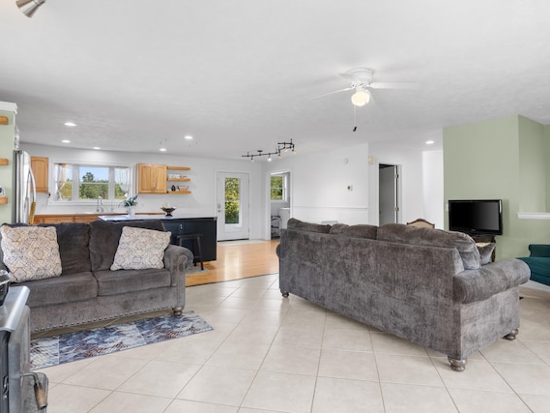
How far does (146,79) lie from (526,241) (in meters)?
5.20

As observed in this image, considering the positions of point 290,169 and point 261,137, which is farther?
point 290,169

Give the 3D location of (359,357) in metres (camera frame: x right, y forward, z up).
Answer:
(0.63, 2.48, -1.13)

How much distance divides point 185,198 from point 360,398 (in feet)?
25.1

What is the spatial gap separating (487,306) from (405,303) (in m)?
0.57

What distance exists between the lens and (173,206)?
8768 mm

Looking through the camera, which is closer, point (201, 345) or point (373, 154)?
point (201, 345)

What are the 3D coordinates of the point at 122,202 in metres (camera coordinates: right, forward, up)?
(-3.71, 8.29, 0.09)

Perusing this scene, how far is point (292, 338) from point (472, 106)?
11.8 feet

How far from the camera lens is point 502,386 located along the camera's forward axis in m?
2.06

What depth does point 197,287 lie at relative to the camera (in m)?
4.50

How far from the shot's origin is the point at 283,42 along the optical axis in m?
2.53

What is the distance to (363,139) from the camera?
6381mm

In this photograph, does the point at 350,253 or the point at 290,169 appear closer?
the point at 350,253

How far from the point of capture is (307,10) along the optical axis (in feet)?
6.90

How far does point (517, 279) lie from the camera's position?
8.38ft

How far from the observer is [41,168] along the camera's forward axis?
7246 mm

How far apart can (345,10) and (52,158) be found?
7.54m

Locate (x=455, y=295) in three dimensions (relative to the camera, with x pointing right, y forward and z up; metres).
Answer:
(1.22, 2.20, -0.60)

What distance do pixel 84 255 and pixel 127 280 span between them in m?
0.61

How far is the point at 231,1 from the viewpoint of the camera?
2.04m

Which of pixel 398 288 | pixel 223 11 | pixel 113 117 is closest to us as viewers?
pixel 223 11

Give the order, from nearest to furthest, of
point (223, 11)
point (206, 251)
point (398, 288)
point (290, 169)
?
point (223, 11)
point (398, 288)
point (206, 251)
point (290, 169)
